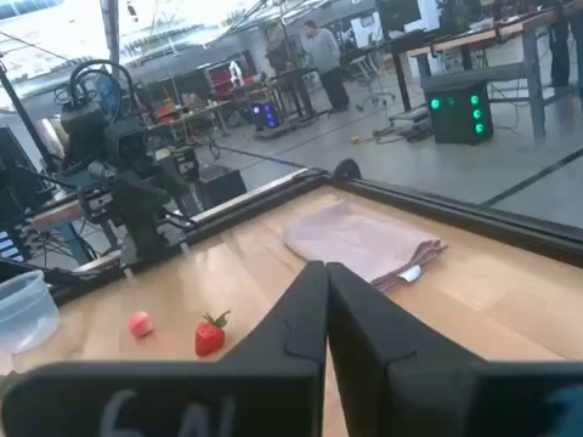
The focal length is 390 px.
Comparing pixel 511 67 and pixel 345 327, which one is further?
pixel 511 67

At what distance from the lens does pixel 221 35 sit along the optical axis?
443.7 cm

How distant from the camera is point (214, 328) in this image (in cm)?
42.5

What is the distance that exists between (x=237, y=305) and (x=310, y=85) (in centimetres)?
456.5

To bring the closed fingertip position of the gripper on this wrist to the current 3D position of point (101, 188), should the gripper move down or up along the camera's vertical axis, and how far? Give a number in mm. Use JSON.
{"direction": "up", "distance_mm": 60}

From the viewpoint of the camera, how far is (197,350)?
0.42m

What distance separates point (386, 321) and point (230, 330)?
0.40m

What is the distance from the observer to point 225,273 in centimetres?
59.1

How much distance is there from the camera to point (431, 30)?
11.657 ft

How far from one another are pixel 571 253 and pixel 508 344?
124mm

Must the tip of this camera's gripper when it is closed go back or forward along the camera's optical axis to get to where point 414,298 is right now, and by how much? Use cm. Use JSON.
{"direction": "forward", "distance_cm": 28.0}

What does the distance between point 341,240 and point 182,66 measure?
4.49 m

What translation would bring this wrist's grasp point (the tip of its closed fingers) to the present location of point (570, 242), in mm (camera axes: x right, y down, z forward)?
(250, 4, 254)

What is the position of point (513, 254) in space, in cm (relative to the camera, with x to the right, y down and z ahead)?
(22.7, 3.7, 40.0)

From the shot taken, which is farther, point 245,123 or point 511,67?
point 245,123

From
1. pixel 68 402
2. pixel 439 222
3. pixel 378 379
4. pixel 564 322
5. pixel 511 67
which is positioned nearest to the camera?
pixel 68 402

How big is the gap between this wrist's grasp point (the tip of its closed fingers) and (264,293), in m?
0.40

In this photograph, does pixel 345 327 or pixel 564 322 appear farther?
pixel 564 322

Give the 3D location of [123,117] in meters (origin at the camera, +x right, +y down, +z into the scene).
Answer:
(-0.255, -0.154, 0.594)

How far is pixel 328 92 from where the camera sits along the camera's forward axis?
15.554ft

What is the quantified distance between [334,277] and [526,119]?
4114mm

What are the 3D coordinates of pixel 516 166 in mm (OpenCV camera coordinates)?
(1603, -367, 2774)

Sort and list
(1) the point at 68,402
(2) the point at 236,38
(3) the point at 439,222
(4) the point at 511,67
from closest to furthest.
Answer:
(1) the point at 68,402 < (3) the point at 439,222 < (4) the point at 511,67 < (2) the point at 236,38

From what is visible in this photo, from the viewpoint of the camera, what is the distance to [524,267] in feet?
1.24

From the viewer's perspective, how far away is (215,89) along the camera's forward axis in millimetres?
4580

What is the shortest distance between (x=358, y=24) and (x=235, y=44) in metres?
1.43

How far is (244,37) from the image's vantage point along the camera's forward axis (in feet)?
14.70
